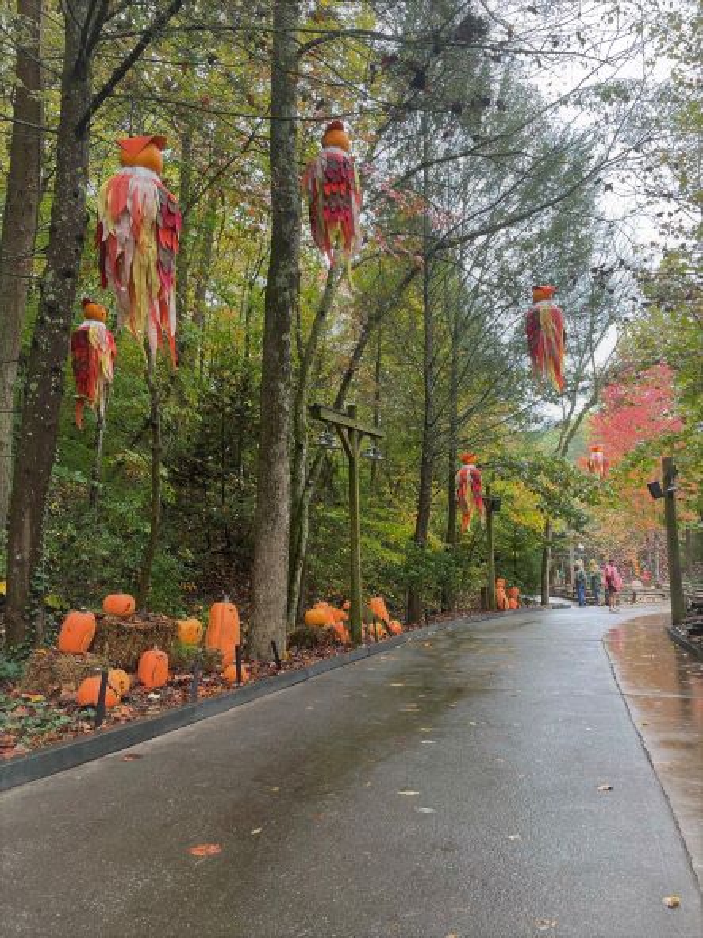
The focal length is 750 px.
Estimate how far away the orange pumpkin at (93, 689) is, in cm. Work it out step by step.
Edge pixels: (75, 697), (120, 697)
Actual size ~ 37.1 cm
Size in pixels = 120 - 75 = 45 px
Distance from the camera = focal length * actual size / size in pixels = 750 * 37.1 / 45 = 618.3 cm
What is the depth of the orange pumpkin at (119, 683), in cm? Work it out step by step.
Edge pixels: (119, 668), (119, 698)
Actual size ~ 26.8 cm
Size in pixels = 698 - 668 = 30 px
Distance from the camera = focal length * actual size / size in pixels = 750 * 26.8 / 30 = 670.0 cm
